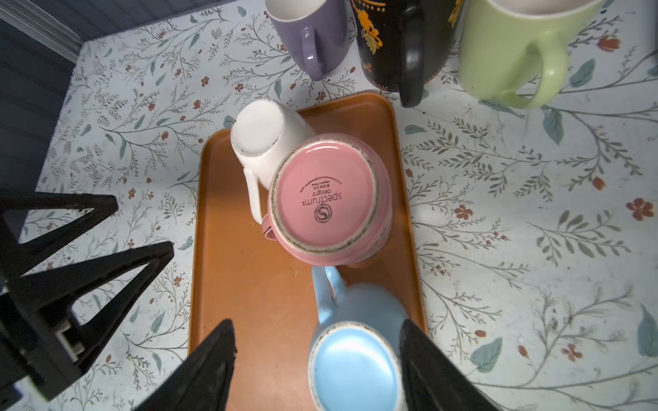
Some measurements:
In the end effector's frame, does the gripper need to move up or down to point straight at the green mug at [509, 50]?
In gripper coordinates, pointing straight at the green mug at [509, 50] requires the gripper to move up.
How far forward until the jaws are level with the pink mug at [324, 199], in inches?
It's 3.0 in.
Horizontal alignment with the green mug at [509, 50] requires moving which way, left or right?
Right, I think.
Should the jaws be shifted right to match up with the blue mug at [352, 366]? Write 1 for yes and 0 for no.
1
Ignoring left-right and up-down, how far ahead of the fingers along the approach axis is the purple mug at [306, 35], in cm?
22.7 cm forward.
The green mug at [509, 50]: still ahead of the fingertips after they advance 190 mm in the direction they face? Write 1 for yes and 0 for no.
0
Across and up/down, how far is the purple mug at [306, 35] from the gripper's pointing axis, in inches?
Move the gripper 0.3 in left and 4.8 in up.
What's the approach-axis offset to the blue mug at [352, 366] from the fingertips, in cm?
That'd be 2.0 cm.
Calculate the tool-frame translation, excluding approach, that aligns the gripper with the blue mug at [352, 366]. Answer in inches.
The sideways and vertical offset from the gripper's axis to the blue mug at [352, 366] is 0.9 in right and 2.3 in down.
